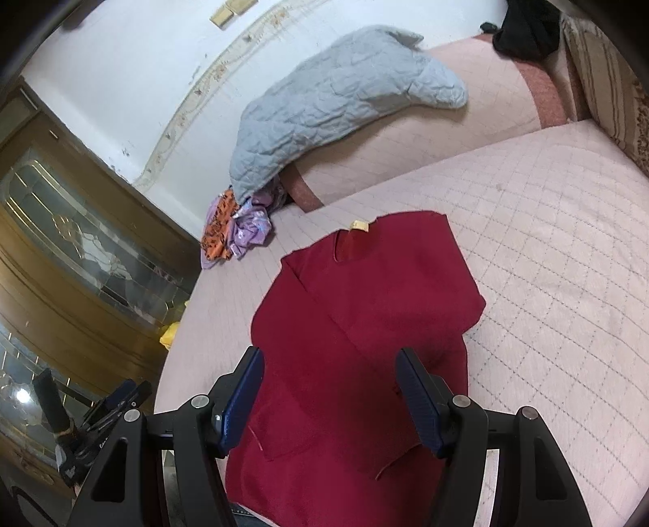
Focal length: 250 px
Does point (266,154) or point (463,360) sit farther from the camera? point (266,154)
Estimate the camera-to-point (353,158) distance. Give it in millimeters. 549 mm
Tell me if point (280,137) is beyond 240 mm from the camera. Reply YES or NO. YES
